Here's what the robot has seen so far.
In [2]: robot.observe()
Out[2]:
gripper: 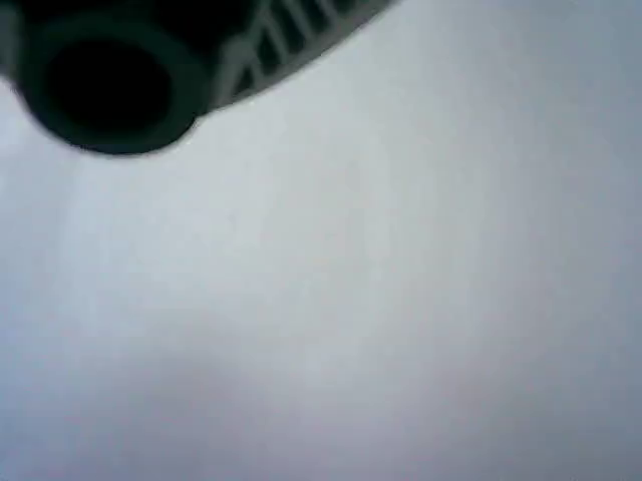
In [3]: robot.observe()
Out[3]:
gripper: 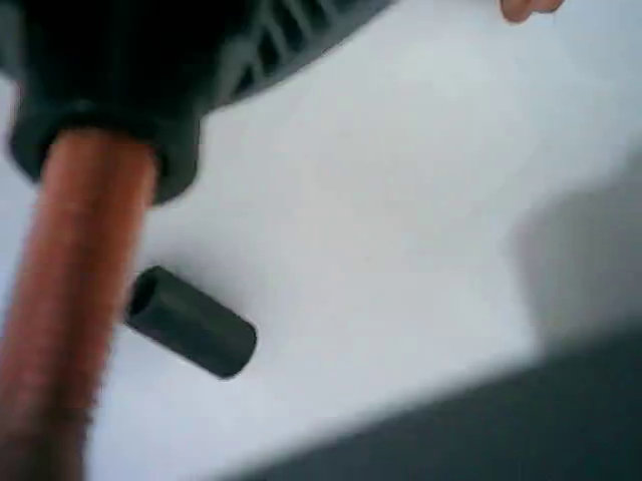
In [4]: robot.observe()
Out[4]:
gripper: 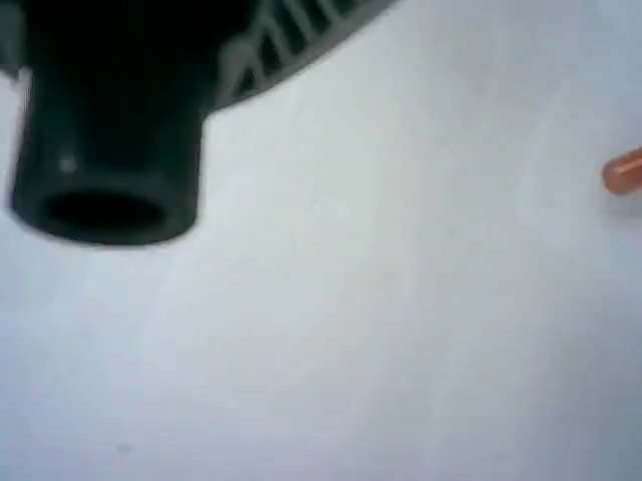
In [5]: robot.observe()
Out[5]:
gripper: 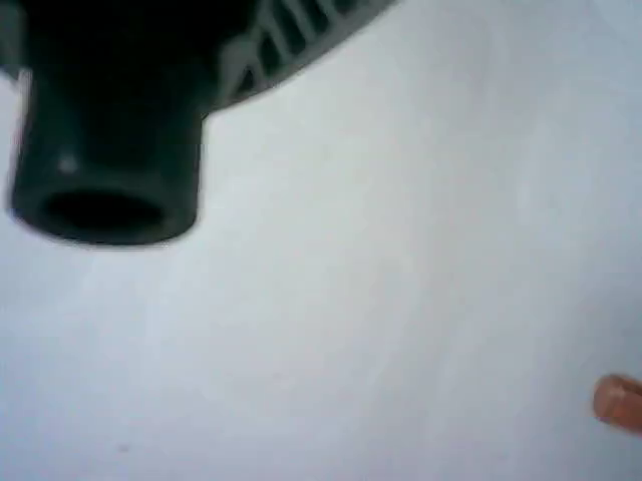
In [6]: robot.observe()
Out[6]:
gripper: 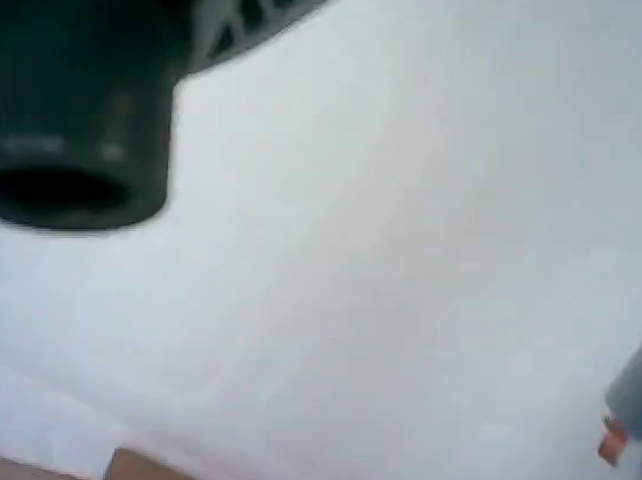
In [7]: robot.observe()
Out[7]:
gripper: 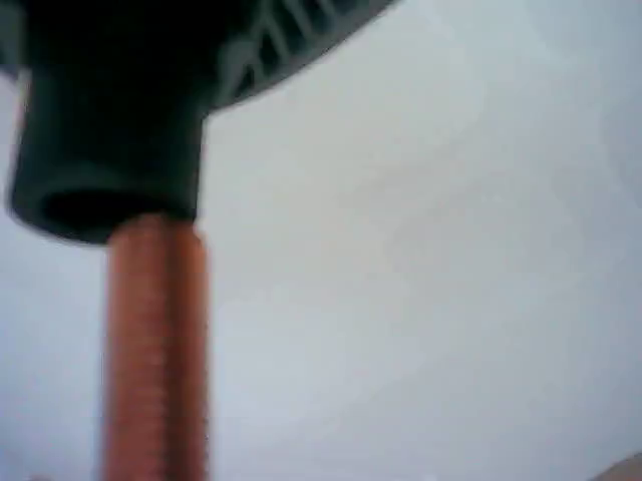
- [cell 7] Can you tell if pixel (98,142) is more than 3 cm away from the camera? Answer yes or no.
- Yes
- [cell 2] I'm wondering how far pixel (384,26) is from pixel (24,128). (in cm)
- About 14.5 cm, straight-line.
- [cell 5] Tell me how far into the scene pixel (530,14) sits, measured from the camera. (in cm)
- I'd estimate 22.4 cm.
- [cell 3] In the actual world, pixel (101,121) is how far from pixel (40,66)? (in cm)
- Just about 1.0 cm.
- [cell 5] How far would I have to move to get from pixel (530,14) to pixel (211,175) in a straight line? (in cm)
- Roughly 17.9 cm in a straight line.
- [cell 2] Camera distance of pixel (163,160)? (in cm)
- About 18.3 cm from the camera.
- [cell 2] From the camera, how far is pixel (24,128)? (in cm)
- It's about 17.9 cm away.
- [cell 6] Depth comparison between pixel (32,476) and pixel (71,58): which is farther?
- The farther one is pixel (32,476).
